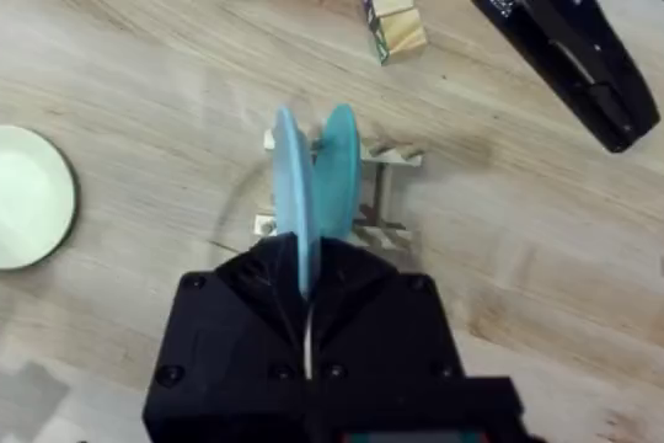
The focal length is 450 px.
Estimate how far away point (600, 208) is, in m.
0.378
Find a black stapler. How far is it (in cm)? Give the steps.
Location: (561, 35)
Endpoints: (545, 79), (607, 23)
Size in the image = √((607 - 545)² + (79 - 23)²) = 84 px
Physical size ≈ 6.0 cm
Depth = focal length · physical size / size in the image = 450 · 6.0 / 84 = 32.1 cm
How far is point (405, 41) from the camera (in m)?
0.340
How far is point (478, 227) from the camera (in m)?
0.376
